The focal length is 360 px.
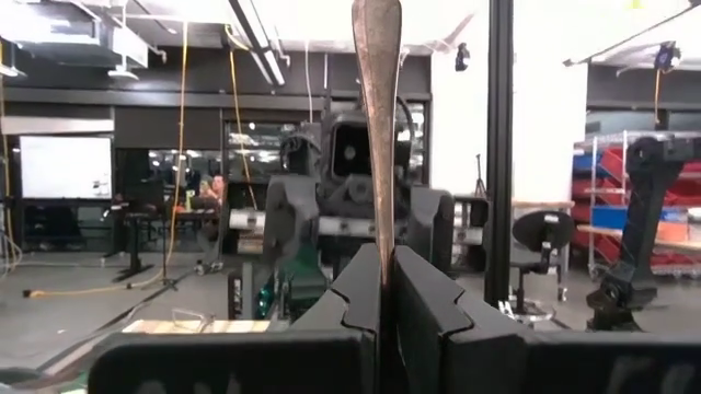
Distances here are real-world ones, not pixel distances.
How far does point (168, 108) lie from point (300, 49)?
1.815 meters

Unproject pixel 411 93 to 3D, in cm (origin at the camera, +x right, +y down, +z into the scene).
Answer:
(77.6, -145.1, 481.3)

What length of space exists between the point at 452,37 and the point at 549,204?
95.10 inches

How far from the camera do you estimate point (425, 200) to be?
0.222 m

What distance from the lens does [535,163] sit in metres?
4.190

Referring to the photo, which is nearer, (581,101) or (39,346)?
(39,346)

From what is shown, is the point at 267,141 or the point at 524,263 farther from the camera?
the point at 267,141

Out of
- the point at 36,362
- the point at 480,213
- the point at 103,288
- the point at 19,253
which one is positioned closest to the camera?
the point at 480,213

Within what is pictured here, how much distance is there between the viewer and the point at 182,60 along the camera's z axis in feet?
14.452

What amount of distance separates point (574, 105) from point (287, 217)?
503.4cm

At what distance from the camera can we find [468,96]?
4711 mm

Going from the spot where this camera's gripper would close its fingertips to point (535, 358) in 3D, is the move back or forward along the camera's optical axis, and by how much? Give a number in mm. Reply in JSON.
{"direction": "back", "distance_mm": 74}

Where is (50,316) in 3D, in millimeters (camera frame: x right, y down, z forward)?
(-2401, 923, 2781)

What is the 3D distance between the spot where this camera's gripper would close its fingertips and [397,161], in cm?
15.6

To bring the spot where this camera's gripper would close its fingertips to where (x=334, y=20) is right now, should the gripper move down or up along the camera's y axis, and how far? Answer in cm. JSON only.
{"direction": "up", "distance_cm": 195.7}

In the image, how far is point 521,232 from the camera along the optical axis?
7.654 ft

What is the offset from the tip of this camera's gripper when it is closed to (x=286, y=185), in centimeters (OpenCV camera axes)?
(-5.1, -2.8, 10.6)

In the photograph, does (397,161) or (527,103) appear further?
(527,103)

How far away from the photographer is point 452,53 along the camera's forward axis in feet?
15.435

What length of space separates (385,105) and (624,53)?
592.9 cm

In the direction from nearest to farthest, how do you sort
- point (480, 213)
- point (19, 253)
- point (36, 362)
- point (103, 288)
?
point (480, 213)
point (36, 362)
point (103, 288)
point (19, 253)

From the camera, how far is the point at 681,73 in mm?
4773

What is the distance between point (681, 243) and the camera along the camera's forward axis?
270.6 cm

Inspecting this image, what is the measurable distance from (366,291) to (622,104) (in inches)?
237.14

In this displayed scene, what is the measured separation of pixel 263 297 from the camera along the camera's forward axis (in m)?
2.361

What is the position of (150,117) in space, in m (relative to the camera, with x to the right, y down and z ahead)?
(-2.508, -1.021, 4.342)

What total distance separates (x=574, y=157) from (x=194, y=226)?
473.9 centimetres
